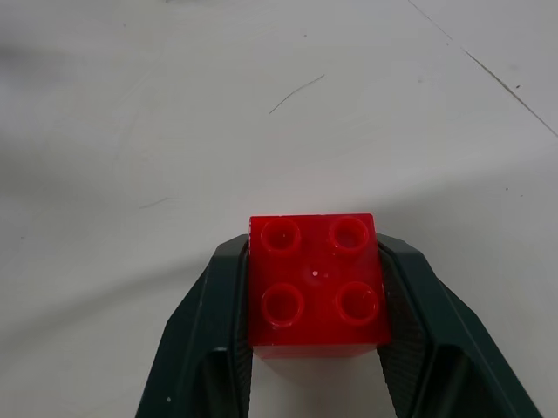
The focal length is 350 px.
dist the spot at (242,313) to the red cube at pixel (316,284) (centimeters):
2
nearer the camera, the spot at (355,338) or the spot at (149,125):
spot at (355,338)
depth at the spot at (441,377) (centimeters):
6
